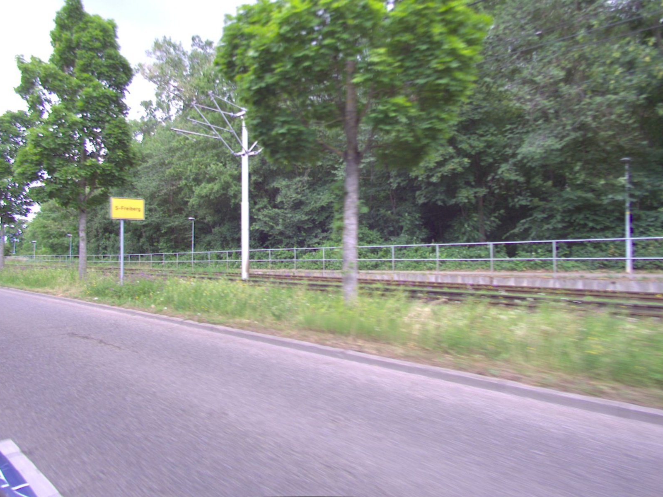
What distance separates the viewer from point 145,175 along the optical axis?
39.0 m

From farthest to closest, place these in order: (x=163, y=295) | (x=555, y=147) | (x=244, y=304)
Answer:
(x=555, y=147) > (x=163, y=295) > (x=244, y=304)

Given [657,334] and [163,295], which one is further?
[163,295]

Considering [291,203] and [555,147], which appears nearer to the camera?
[555,147]

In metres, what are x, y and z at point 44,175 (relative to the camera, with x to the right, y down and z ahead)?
(-11.10, -2.75, 15.54)

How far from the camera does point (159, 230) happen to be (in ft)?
136

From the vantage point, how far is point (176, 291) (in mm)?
10506

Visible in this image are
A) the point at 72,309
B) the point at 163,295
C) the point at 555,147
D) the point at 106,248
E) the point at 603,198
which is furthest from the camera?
the point at 106,248

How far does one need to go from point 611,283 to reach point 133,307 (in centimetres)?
1372

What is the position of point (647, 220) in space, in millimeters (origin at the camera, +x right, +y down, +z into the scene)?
(11458, -999, 15568)

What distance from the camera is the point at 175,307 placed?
921 centimetres

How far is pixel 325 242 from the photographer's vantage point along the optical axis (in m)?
26.0

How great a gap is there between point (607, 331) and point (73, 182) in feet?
51.3

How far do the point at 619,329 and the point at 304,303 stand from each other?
15.1 ft

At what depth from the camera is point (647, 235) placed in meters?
15.8

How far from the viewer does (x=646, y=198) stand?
15.5m

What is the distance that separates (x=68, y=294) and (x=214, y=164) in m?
16.4

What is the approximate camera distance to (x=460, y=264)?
765 inches

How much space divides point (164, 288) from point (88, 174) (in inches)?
244

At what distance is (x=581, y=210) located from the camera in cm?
1733

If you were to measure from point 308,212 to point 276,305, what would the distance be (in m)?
17.9

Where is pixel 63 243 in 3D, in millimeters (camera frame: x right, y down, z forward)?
(-38153, -662, 57197)

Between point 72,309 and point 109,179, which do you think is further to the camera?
point 109,179
